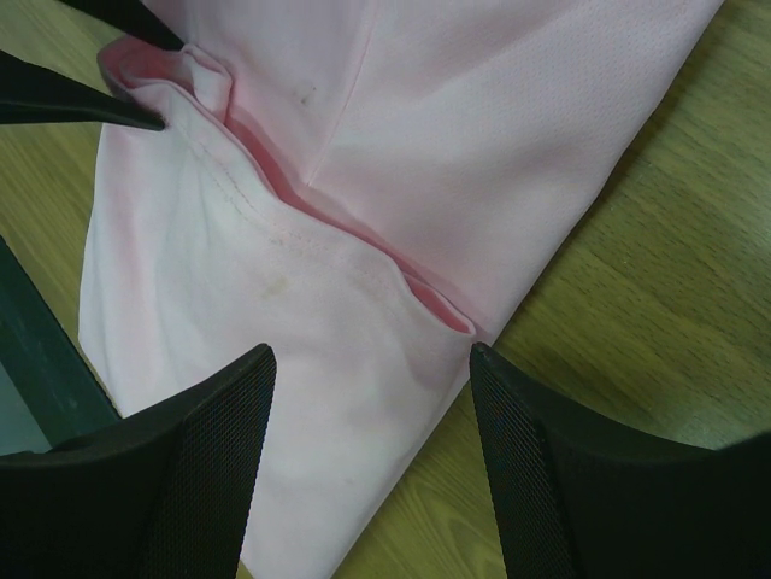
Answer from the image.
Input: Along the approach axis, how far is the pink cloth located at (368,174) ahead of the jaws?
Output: The pink cloth located at (368,174) lies ahead of the gripper tips, along the gripper axis, by 61 mm.
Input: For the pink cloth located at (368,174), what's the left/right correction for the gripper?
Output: The TCP must translate sideways to align with the pink cloth located at (368,174), by 1 mm left.
